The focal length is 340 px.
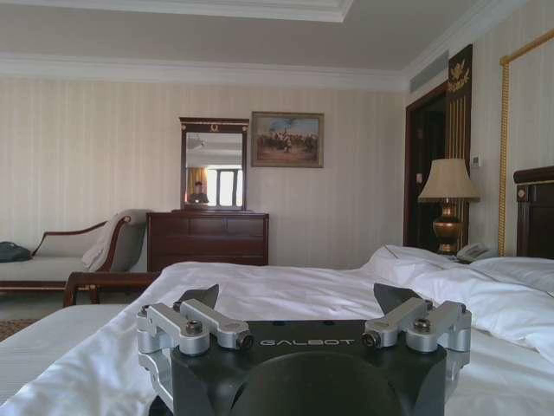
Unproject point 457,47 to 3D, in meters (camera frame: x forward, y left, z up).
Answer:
(2.853, -1.501, 1.395)

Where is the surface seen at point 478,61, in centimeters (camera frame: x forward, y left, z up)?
(261.1, -153.3, 117.0)

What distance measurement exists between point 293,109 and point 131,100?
174.2 cm

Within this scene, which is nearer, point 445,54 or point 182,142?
point 445,54

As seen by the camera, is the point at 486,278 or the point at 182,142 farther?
the point at 182,142

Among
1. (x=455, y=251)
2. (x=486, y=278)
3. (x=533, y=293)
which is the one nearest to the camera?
(x=533, y=293)

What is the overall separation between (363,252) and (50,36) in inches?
147.34

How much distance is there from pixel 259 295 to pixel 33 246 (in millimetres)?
3435

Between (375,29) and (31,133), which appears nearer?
(375,29)

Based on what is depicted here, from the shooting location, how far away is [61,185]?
11.738ft

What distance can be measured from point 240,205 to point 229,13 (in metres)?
1.81

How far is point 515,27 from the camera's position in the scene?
224.5cm

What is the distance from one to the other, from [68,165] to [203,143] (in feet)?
4.73

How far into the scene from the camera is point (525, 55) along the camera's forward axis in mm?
2152

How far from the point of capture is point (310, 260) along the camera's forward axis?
12.478 ft

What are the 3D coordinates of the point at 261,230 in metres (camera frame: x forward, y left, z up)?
(3.299, 0.167, -0.175)

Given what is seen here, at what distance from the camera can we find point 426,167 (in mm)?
3671

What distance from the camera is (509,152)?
89.32 inches

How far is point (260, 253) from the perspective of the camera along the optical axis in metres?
3.30

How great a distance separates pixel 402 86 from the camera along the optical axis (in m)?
3.84

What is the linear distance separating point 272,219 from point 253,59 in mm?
1702

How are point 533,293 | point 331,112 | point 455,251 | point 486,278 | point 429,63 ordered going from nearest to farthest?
point 533,293
point 486,278
point 455,251
point 429,63
point 331,112

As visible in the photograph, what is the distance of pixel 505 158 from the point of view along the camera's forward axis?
90.69 inches
